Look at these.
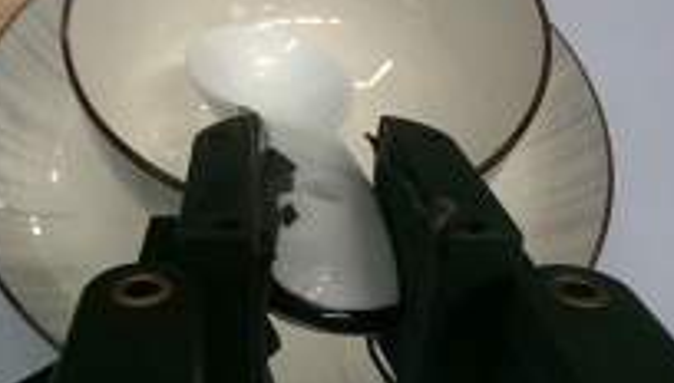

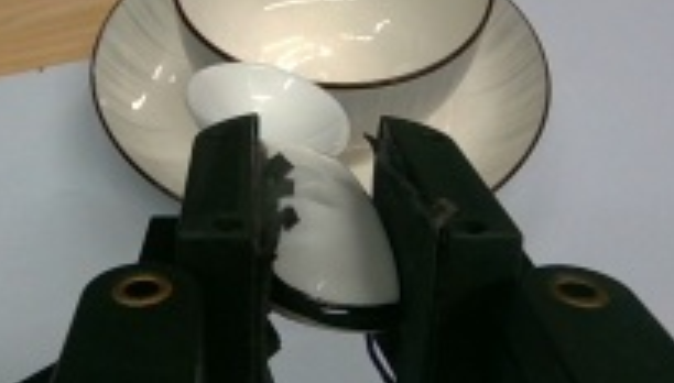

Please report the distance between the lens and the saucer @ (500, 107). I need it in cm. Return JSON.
{"value_cm": 29.3}

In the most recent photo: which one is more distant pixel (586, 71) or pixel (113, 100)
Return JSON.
{"value": "pixel (586, 71)"}

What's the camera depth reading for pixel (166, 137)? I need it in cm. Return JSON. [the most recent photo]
{"value_cm": 28.0}

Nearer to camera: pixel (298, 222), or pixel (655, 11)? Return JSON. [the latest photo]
{"value": "pixel (298, 222)"}

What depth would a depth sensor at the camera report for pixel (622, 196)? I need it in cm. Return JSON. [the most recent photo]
{"value_cm": 29.6}

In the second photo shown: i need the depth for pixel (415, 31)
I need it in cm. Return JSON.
{"value_cm": 29.1}

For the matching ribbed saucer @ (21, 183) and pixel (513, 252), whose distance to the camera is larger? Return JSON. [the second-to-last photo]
{"value": "matching ribbed saucer @ (21, 183)"}

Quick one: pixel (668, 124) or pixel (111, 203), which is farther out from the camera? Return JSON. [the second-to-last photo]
{"value": "pixel (668, 124)"}

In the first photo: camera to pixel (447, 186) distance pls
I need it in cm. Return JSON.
{"value_cm": 9.0}

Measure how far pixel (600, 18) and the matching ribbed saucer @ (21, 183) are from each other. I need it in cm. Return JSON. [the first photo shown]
{"value_cm": 21.7}

